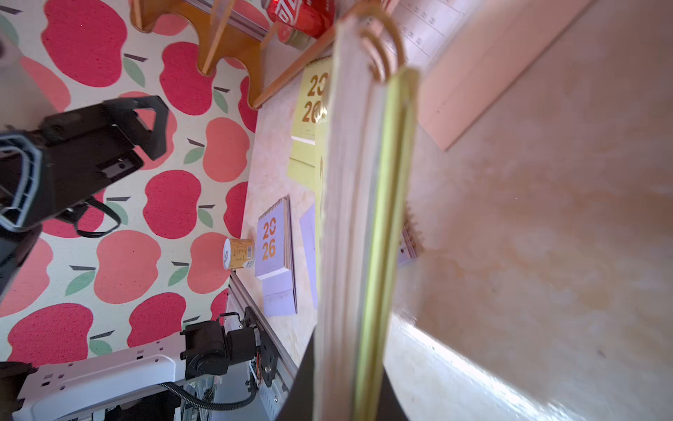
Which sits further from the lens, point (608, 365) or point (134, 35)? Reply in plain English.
Farther: point (134, 35)
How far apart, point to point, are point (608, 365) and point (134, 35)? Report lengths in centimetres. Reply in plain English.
About 94.0 cm, straight-line.
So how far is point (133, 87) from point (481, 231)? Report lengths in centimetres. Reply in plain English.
81.9 cm
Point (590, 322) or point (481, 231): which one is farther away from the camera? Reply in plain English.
Point (481, 231).
